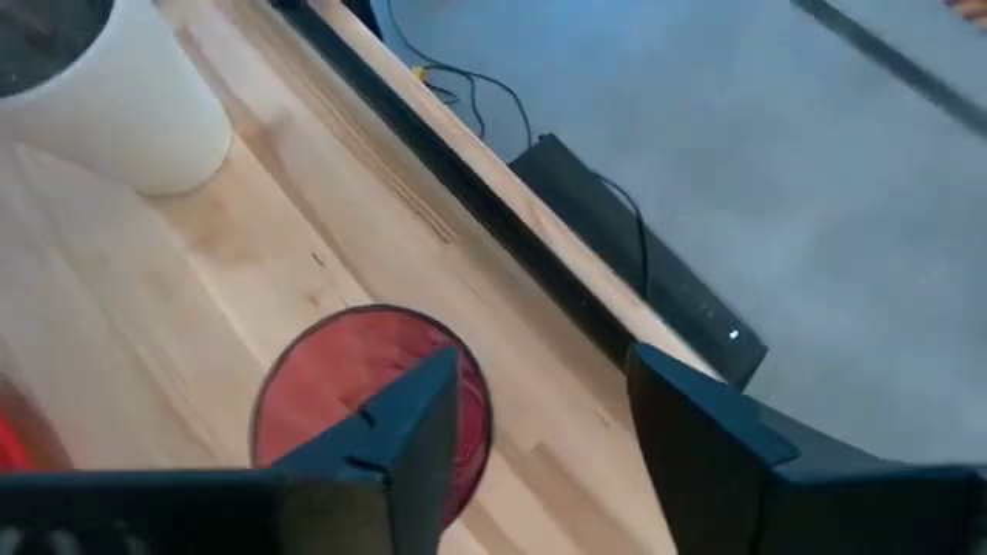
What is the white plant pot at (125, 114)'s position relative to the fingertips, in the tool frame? left: 237 mm, then up: 43 mm, then forward: 218 mm
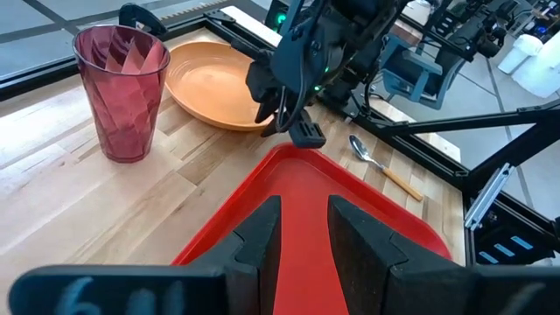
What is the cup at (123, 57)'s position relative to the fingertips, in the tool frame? left: 200 mm, then up: 56 mm, then forward: 259 mm
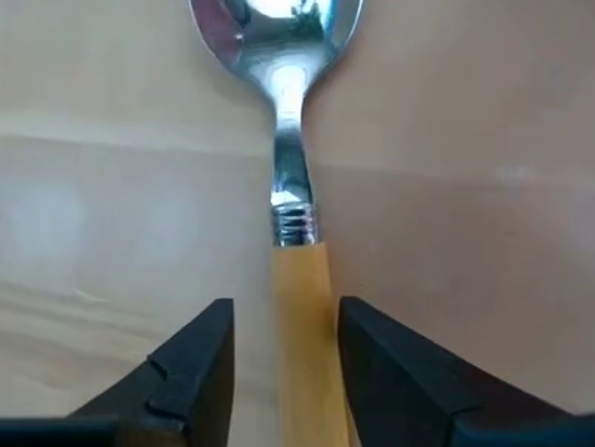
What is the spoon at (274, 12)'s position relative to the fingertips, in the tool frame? left: 3 mm, then up: 65 mm, then forward: 31 mm
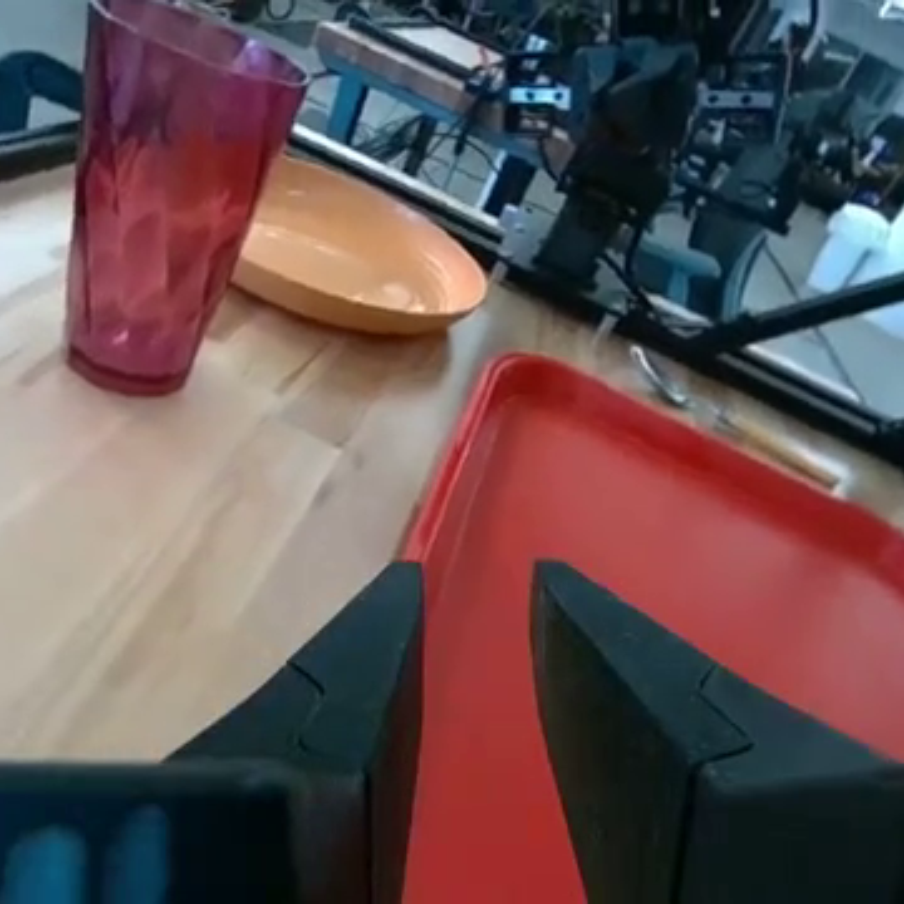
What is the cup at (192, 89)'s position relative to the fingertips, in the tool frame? left: 95 mm, then up: 82 mm, then forward: 240 mm
